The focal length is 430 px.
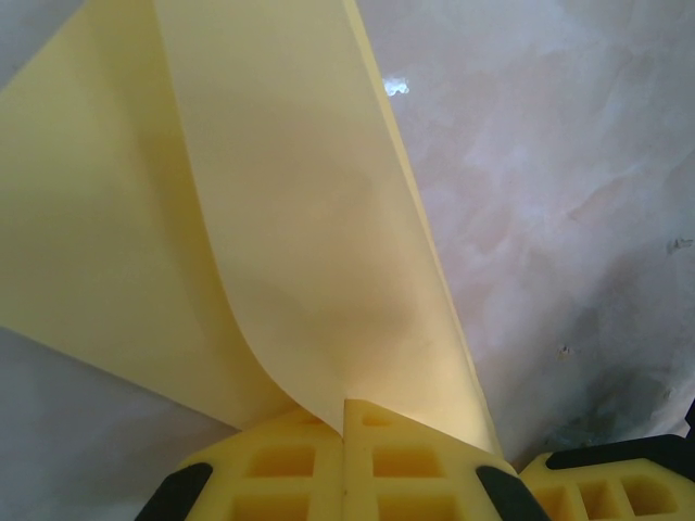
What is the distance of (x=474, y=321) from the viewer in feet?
0.340

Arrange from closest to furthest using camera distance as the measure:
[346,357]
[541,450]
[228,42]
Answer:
[228,42] → [346,357] → [541,450]

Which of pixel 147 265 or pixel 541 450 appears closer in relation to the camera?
pixel 147 265

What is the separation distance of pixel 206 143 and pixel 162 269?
2.1 centimetres

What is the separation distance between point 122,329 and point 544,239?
95 mm

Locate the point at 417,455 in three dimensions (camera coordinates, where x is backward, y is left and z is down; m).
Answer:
(-0.072, -0.013, 0.032)

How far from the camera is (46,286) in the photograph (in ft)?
0.199

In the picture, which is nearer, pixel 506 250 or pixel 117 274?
pixel 117 274

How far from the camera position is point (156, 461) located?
0.078 m

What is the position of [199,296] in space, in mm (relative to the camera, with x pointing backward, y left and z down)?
(-71, 23, 5)

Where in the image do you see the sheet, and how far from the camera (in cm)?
(282, 217), 7.3 cm

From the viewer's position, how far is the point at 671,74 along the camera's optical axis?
10.8 cm

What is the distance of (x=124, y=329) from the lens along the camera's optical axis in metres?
0.067

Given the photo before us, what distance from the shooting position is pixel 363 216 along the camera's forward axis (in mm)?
80

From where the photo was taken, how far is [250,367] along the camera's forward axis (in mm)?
79

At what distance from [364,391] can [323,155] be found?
2.00 inches

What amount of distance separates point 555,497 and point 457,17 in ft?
0.380

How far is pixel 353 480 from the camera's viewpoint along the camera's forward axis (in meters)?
0.061
